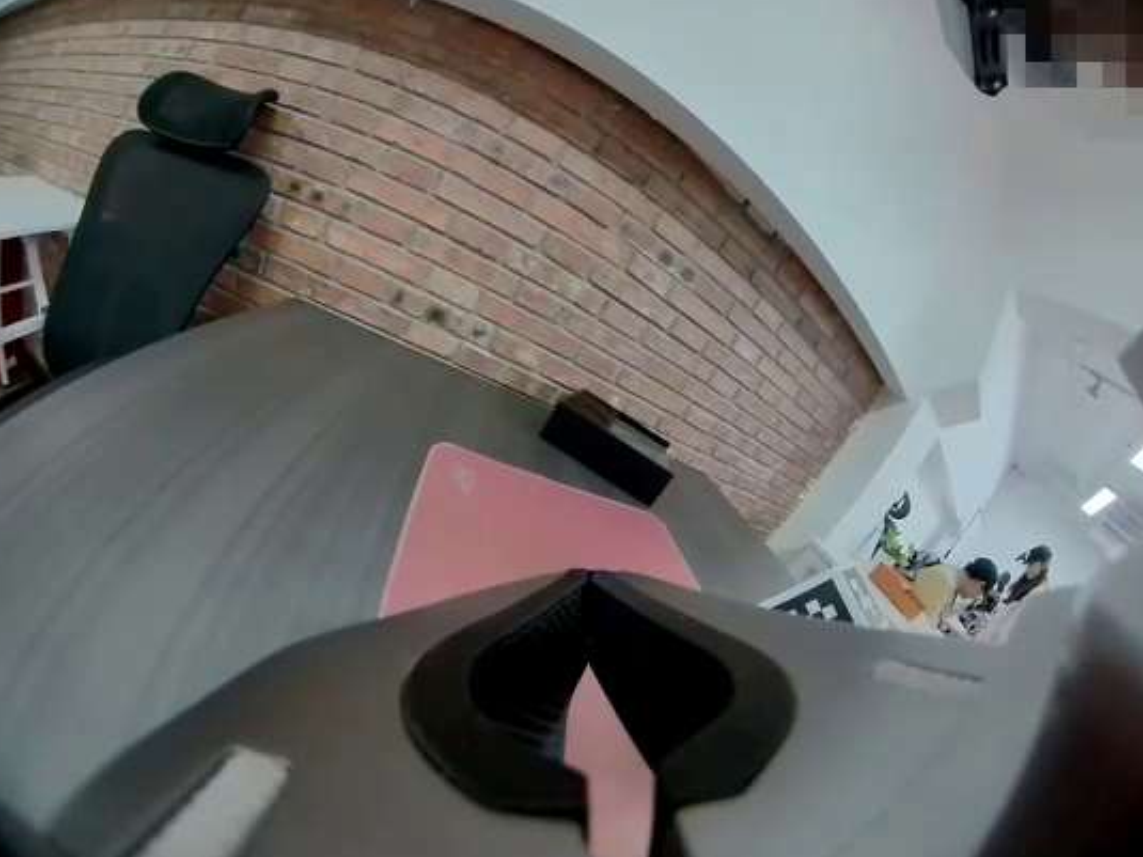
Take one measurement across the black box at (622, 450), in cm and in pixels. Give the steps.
Real size ~ 23.9 cm
Endpoints: (557, 408), (668, 480)
Apparent size = sqrt((668 - 557)**2 + (480 - 408)**2) = 132 px
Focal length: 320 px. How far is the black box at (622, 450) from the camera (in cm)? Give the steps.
Distance from the camera = focal length * real size / apparent size = 320 * 23.9 / 132 = 57.9 cm
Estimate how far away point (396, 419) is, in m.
0.40
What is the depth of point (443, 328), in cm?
63.4
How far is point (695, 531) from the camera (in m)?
0.59
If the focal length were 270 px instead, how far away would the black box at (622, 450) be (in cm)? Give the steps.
Distance from the camera = focal length * real size / apparent size = 270 * 23.9 / 132 = 48.9 cm
